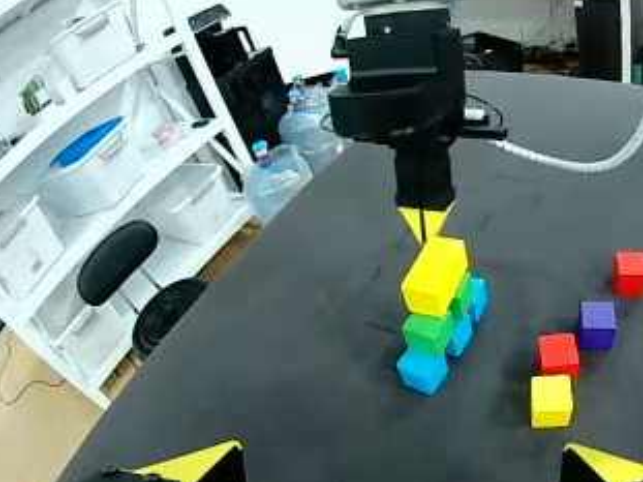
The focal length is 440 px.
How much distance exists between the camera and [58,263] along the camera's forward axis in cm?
132.9

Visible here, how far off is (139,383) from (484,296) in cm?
41.1

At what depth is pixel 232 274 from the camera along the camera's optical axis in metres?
0.574

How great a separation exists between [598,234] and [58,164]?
1.730 m

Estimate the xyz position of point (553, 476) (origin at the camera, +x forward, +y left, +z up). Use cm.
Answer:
(24.9, -16.4, -17.0)

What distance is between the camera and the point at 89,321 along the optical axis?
1.455m

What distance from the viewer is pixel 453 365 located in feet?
1.169

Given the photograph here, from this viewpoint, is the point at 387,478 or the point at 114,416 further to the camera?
the point at 114,416

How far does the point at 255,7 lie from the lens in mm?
2241

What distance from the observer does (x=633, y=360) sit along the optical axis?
0.936 feet

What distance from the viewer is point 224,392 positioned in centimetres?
42.8

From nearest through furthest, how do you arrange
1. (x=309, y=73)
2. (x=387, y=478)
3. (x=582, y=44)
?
1. (x=387, y=478)
2. (x=582, y=44)
3. (x=309, y=73)

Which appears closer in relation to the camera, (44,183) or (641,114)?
(641,114)

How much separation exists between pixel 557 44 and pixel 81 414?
3688mm

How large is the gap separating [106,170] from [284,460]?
52.82 inches

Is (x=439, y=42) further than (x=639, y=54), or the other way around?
(x=639, y=54)

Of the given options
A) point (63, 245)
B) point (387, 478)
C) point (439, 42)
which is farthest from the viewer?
point (63, 245)

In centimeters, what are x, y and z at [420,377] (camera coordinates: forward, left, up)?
(33.0, -7.8, -10.9)

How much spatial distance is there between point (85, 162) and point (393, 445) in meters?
1.381

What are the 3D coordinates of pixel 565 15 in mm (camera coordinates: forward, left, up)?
(2454, -1629, 1684)

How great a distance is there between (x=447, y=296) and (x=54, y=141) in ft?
6.113

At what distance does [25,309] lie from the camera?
1.237 meters

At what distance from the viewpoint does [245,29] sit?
191.1 centimetres
